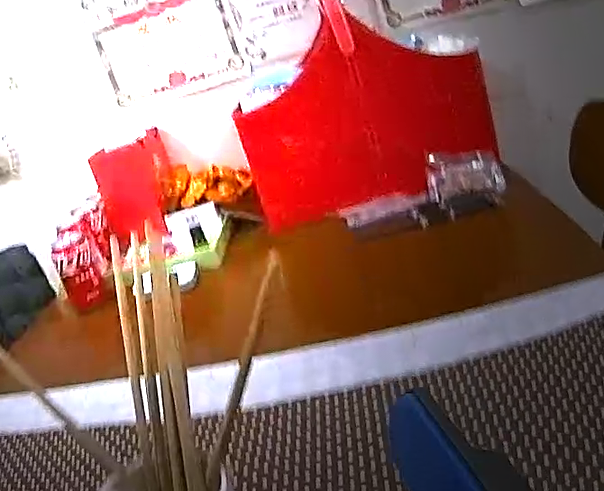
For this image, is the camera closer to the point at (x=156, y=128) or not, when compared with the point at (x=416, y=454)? no
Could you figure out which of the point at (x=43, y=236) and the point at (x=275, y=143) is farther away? the point at (x=43, y=236)
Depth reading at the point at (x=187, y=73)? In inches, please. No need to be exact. 40 inches
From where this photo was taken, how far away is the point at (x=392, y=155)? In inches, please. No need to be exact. 34 inches
